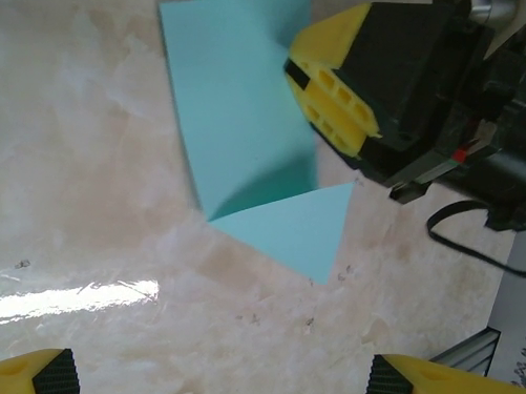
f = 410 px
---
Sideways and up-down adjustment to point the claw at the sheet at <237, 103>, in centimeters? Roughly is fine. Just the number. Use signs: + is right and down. [1, -3]
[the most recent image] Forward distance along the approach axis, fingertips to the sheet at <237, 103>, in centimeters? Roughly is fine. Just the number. 15
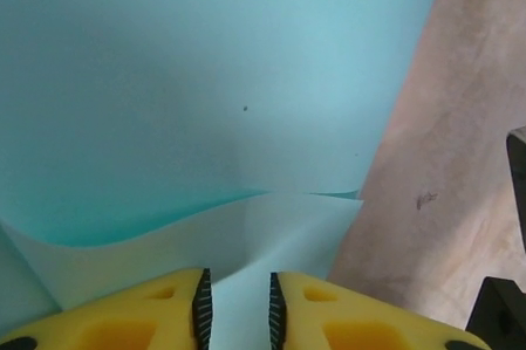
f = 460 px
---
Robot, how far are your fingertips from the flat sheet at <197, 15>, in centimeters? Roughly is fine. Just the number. 6
